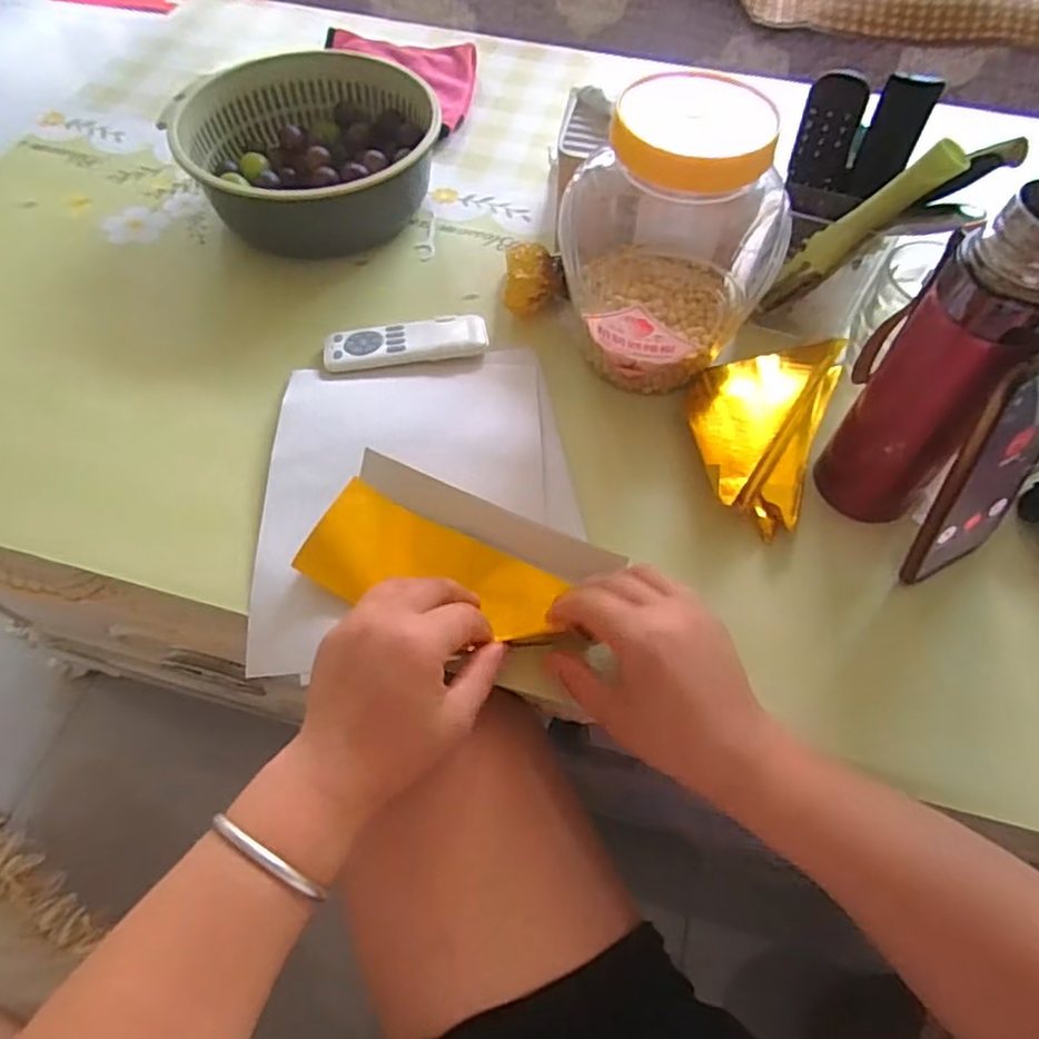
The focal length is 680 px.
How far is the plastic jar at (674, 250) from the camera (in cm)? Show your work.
Edges: (670, 70), (670, 392)
Actual size ≈ 22.8 cm
Size in pixels = 392 − 70 = 322 px
Depth = focal length × actual size / size in pixels = 680 × 22.8 / 322 = 48.1 cm
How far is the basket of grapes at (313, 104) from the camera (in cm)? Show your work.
Edges: (159, 125), (440, 125)
Actual size ≈ 25.9 cm
Size in pixels = 440 − 159 = 281 px
Depth = focal length × actual size / size in pixels = 680 × 25.9 / 281 = 62.7 cm
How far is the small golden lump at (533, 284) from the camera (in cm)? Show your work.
Edges: (526, 241), (526, 317)
Actual size ≈ 6.4 cm
Size in pixels = 317 − 241 = 76 px
Depth = focal length × actual size / size in pixels = 680 × 6.4 / 76 = 57.3 cm
